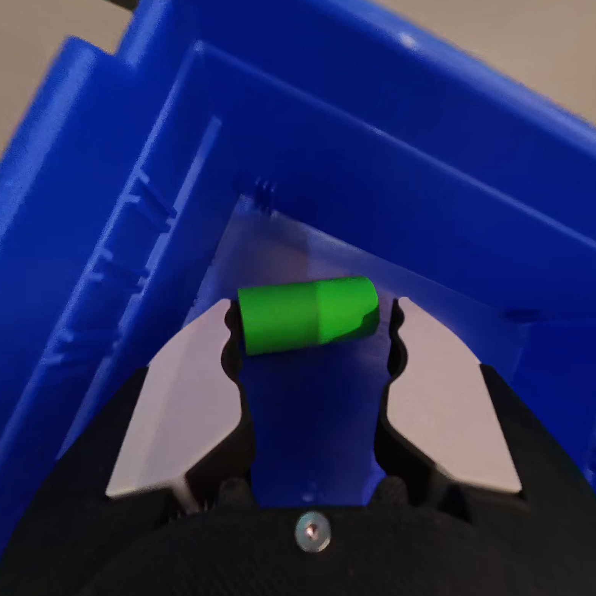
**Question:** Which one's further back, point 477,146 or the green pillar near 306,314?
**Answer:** green pillar near 306,314

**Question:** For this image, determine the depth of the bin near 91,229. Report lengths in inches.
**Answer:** 3.2

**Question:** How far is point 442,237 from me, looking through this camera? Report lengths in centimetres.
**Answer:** 13.1

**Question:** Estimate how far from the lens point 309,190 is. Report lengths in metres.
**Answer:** 0.139

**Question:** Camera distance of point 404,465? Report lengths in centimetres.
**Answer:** 6.6

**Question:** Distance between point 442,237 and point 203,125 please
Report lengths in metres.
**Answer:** 0.103

